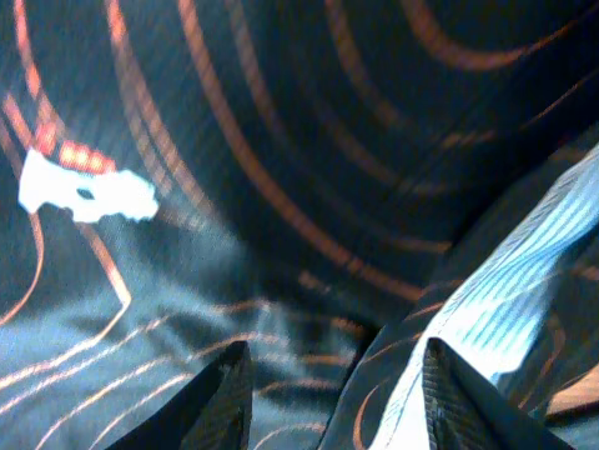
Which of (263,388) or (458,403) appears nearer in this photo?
(458,403)

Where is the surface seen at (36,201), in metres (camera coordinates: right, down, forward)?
(-0.055, -0.005, 0.090)

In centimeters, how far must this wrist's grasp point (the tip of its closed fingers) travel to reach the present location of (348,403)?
5.0

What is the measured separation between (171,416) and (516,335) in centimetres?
9.8

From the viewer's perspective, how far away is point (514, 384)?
4.87 inches

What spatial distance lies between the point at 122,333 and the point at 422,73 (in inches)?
4.03

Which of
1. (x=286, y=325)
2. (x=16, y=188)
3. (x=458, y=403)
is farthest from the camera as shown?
(x=286, y=325)

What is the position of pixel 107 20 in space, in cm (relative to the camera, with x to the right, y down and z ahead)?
(-3.1, -3.4, 6.9)

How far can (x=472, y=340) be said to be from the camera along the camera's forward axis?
0.378 ft

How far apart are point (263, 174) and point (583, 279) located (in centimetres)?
9.4

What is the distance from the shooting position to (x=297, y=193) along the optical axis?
9.1 centimetres

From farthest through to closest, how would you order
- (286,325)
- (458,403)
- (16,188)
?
(286,325) → (16,188) → (458,403)

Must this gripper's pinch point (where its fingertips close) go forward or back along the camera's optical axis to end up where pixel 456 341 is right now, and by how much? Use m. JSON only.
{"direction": "forward", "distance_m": 0.020}

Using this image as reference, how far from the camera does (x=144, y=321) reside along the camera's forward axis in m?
0.115

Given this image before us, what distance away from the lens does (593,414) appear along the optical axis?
0.161 m

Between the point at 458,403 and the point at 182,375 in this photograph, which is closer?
the point at 458,403

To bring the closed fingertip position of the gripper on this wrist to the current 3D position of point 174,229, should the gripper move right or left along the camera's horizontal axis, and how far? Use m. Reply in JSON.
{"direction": "left", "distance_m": 0.037}

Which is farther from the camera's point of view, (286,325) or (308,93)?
(286,325)

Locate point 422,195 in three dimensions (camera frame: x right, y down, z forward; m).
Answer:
(0.029, -0.007, 0.093)

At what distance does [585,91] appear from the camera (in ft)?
0.260

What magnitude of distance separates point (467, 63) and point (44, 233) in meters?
0.097

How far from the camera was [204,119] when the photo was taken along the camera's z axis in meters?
0.080

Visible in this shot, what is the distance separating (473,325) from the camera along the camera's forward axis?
112 millimetres

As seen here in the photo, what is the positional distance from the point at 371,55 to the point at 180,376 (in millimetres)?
109

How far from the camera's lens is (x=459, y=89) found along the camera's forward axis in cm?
7.8

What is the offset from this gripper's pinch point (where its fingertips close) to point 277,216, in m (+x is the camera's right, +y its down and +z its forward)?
(-0.013, -0.036, 0.000)

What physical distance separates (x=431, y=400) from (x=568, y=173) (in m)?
0.061
